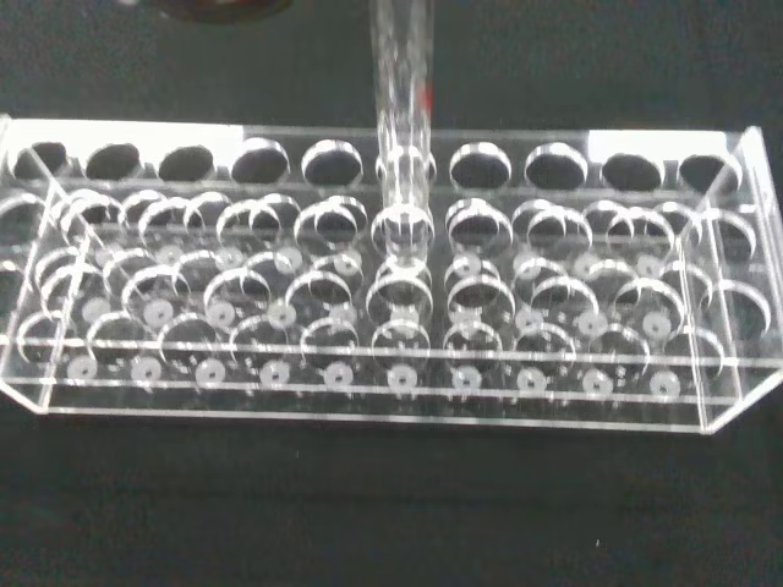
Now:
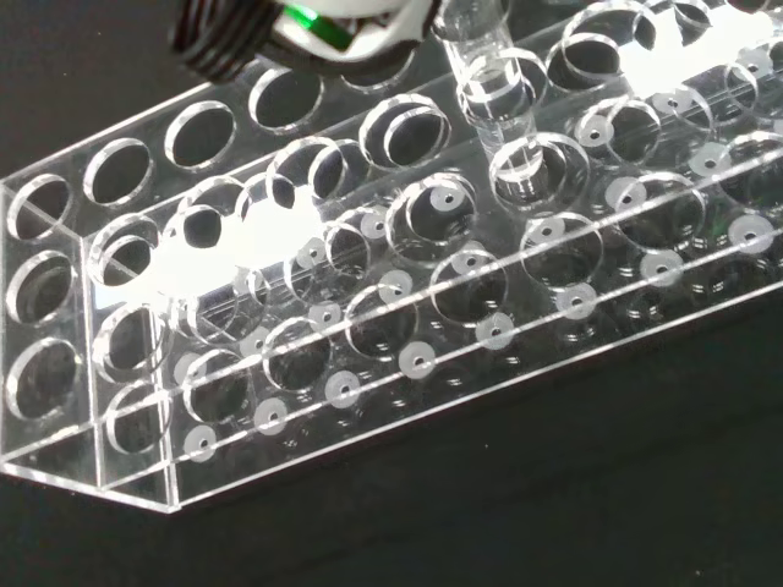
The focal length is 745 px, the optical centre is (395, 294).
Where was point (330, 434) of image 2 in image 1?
[186, 401]
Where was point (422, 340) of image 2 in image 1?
[284, 361]
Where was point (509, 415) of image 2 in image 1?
[323, 439]
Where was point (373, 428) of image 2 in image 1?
[222, 410]
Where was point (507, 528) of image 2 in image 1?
[287, 518]
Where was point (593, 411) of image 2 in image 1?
[381, 459]
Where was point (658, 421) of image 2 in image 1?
[420, 483]
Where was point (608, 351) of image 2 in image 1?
[411, 423]
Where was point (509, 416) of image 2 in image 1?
[323, 440]
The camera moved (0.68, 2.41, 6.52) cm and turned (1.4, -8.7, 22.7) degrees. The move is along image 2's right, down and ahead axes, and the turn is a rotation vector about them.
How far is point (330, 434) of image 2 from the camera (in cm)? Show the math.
Same point in image 1: (186, 401)
Lens distortion: small
Without the rotation = (186, 401) rotated by (-1.4, 8.7, -22.7) degrees = (359, 465)
Disparity in y = 465 - 434 = 31 px
Pixels from centre = 465 - 294 = 171 px
Depth = (focal length × move down - pixels from centre × move ahead) / disparity = (745 × 2.41 - 171 × 6.52) / 31 = (1795.45 - 1114.92) / 31 = 680.53 / 31 = 22.0 cm
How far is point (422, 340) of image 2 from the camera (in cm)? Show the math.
Same point in image 1: (284, 361)
Lens distortion: small
Without the rotation = (284, 361) rotated by (-1.4, 8.7, -22.7) degrees = (433, 394)
Disparity in y = 394 - 340 = 54 px
Pixels from centre = 394 - 294 = 100 px
Depth = (focal length × move down - pixels from centre × move ahead) / disparity = (745 × 2.41 - 100 × 6.52) / 54 = (1795.45 - 652) / 54 = 1143.45 / 54 = 21.2 cm
